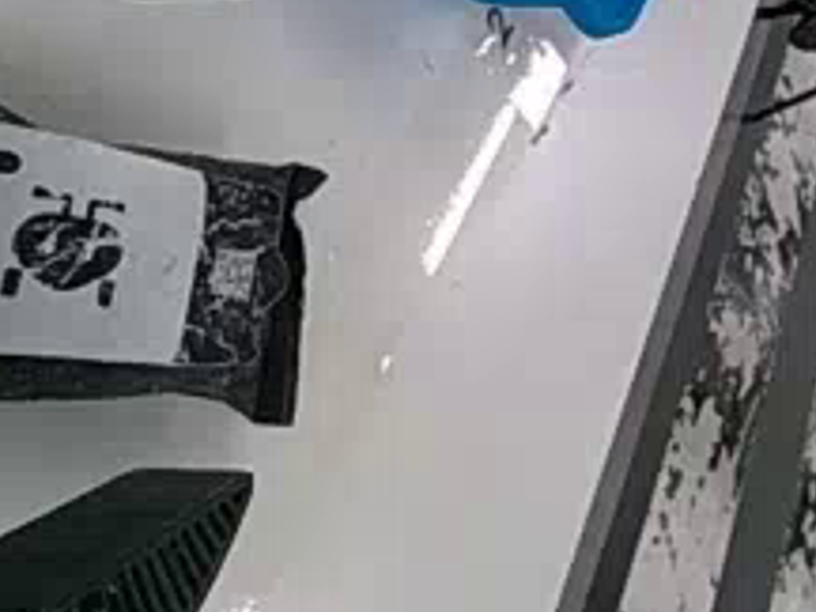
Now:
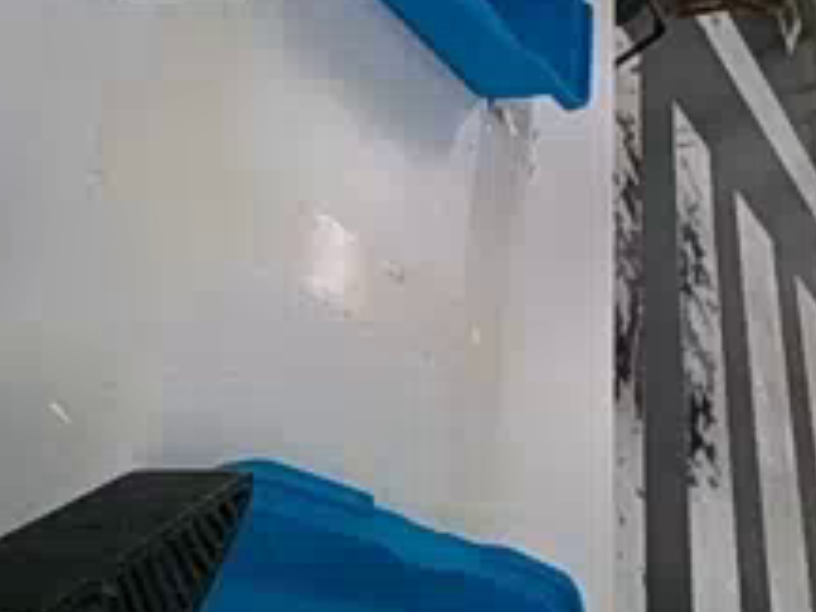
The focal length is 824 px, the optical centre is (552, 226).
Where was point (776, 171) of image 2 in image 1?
out of view
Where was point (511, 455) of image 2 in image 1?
[335, 572]
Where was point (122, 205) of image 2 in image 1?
out of view
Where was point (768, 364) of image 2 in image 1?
out of view
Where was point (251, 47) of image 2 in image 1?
out of view
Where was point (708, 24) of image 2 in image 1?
out of view
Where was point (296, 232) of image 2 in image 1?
out of view
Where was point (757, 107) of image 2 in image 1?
out of view
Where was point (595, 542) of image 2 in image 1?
out of view
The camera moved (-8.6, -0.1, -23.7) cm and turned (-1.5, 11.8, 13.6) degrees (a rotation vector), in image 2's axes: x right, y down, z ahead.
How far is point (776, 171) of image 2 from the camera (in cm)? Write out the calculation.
Match in image 1: out of view, so can't triangulate
Depth ≈ 500.3 cm
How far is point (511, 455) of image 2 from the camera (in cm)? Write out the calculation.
Match in image 1: (335, 572)
Lens distortion: small
Corrected for the turn = (335, 572) rotated by (1.5, -11.8, -13.6) degrees = (239, 634)
Parallax in x = 239 - 511 = -272 px
Pixels from centre = 239 - 552 = -313 px
Depth = (focal length × move right - pixels from centre × move ahead) / parallax = (824 × (-8.6) - (-313) × (-23.7)) / (-272) = (-7086.4 - 7418.1) / (-272) = -14504.5 / (-272) = 53.3 cm
